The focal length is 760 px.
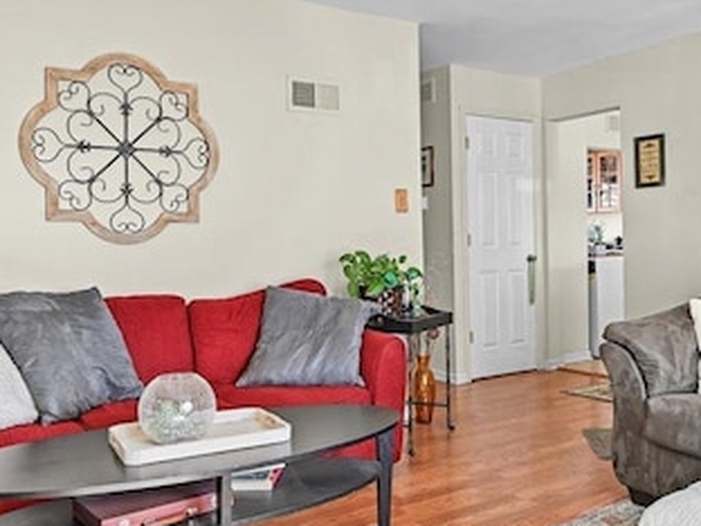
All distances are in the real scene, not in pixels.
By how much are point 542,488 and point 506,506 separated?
10.9 inches

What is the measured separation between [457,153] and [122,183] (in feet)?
8.58

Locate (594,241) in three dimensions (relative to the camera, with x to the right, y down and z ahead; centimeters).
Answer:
(240, -21, 725)

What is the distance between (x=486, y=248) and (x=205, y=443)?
12.6 feet

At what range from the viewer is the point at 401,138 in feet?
15.1

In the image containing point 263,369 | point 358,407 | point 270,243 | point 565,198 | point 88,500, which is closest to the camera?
point 88,500

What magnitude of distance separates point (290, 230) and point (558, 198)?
2760 mm

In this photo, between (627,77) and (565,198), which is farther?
(565,198)

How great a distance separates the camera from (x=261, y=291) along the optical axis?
12.7 ft

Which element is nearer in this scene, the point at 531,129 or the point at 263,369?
the point at 263,369

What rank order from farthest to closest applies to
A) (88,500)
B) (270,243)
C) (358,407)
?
(270,243) > (358,407) > (88,500)

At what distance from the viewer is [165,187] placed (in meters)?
3.84

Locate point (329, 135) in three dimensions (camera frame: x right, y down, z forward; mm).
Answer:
(-115, -729, 4335)

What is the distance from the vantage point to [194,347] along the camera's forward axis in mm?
3531

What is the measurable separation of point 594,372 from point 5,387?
4389 millimetres

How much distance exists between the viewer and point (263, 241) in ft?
13.6

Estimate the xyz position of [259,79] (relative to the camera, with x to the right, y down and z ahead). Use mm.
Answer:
(-484, -993, 4119)

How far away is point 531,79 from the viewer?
5.87m

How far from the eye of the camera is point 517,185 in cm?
588

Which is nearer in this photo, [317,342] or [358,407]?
[358,407]

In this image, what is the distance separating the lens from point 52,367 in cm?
289

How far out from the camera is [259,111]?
4119mm

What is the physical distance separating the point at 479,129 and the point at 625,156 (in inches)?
43.1
